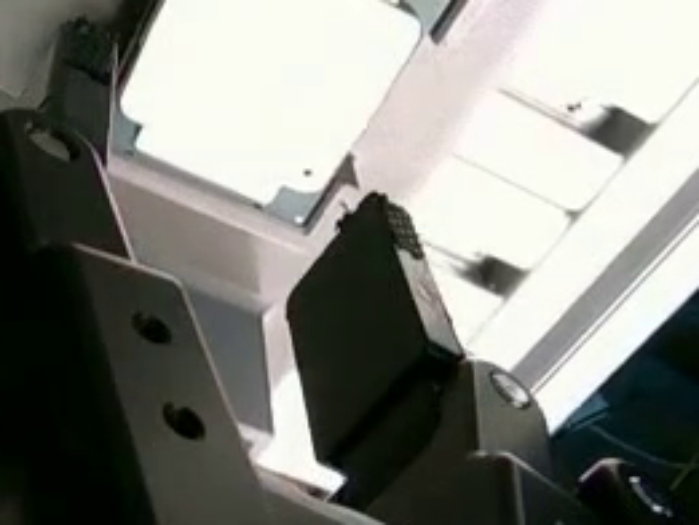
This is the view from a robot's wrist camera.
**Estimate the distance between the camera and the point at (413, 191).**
228 millimetres.

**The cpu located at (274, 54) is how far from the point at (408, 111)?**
37 millimetres.

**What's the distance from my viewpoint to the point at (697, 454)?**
1494 millimetres.

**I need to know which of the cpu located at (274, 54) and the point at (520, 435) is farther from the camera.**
The cpu located at (274, 54).

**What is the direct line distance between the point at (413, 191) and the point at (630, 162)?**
45 millimetres.

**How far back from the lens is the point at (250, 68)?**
186 millimetres.

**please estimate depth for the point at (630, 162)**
236 millimetres.

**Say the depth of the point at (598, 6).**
215 millimetres.

